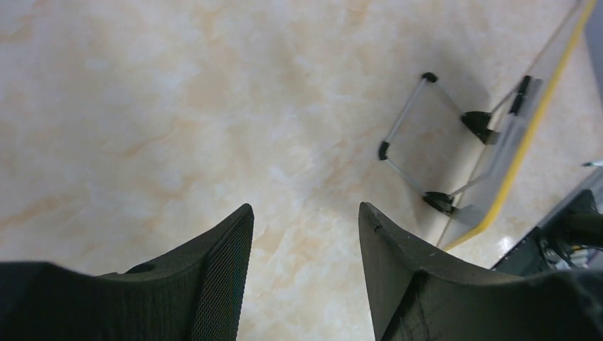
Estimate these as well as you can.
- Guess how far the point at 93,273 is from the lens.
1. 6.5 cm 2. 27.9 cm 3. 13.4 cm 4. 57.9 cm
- 2
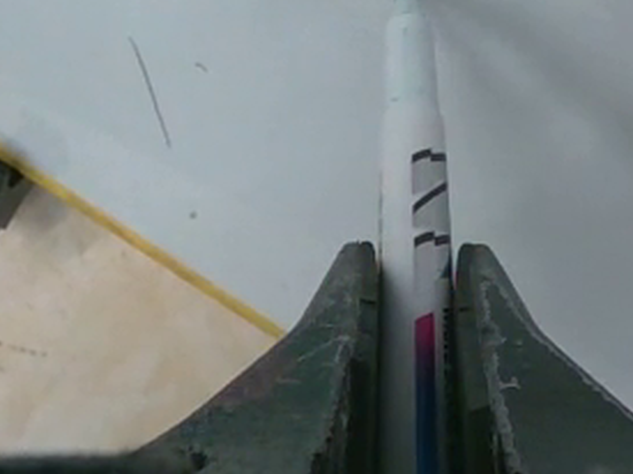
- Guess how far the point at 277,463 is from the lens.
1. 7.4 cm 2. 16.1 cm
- 1
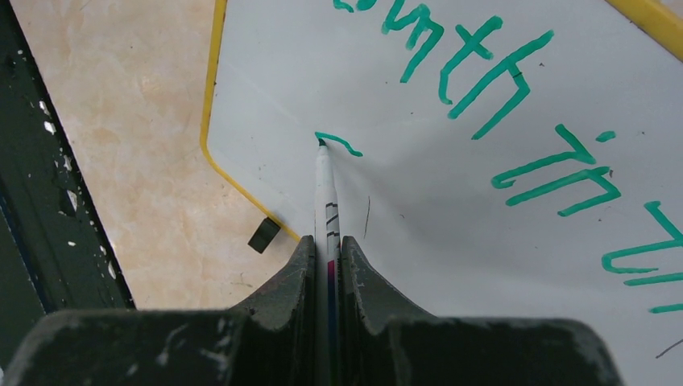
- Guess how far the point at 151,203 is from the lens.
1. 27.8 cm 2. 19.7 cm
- 1
